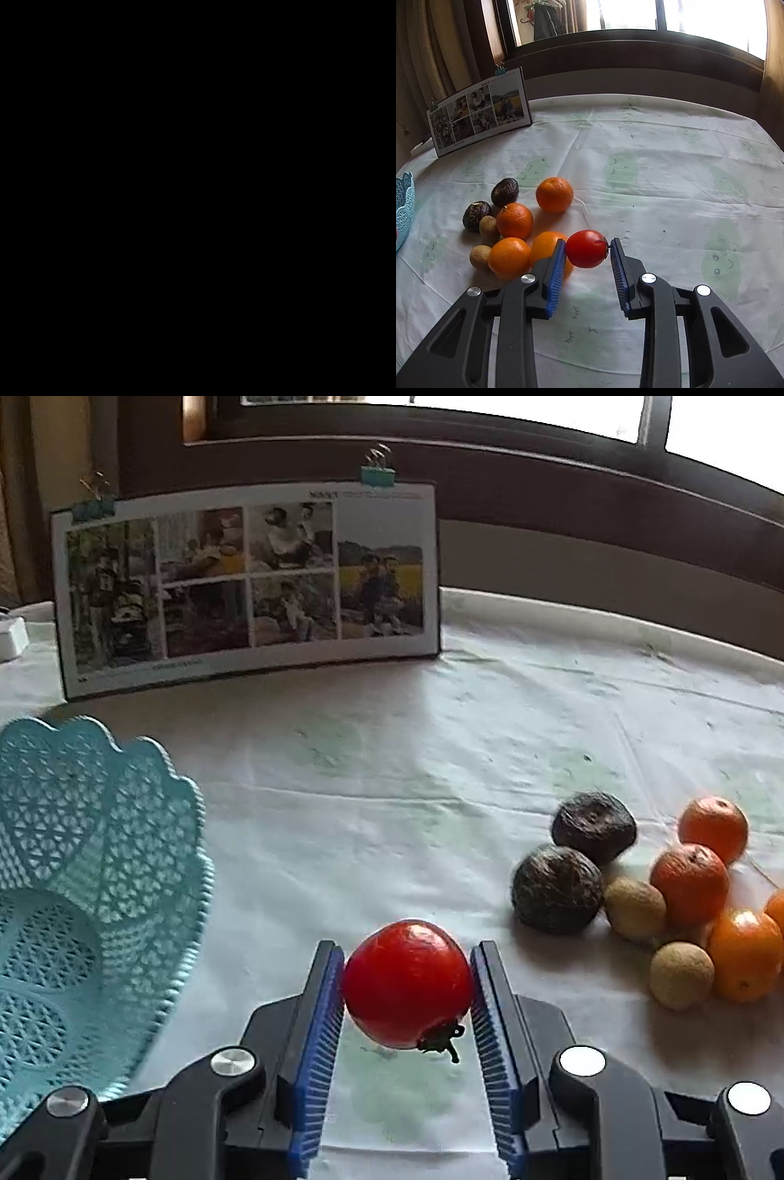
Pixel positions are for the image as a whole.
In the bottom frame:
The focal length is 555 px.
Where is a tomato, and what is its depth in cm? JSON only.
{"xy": [406, 983], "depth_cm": 10.5}
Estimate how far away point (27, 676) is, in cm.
37.8
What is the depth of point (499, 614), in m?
0.49
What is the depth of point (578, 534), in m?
0.71
